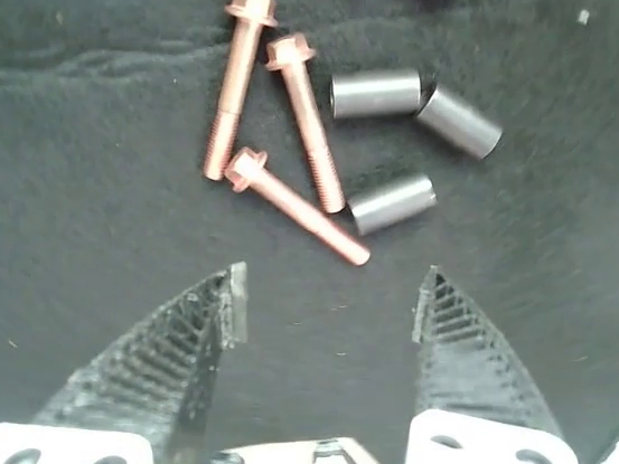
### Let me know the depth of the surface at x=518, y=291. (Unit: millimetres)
241

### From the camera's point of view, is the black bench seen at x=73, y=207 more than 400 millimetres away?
no

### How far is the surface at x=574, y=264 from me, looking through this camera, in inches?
9.3

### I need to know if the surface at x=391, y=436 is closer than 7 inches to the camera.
no

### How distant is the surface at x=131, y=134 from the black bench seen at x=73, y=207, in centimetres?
4.3

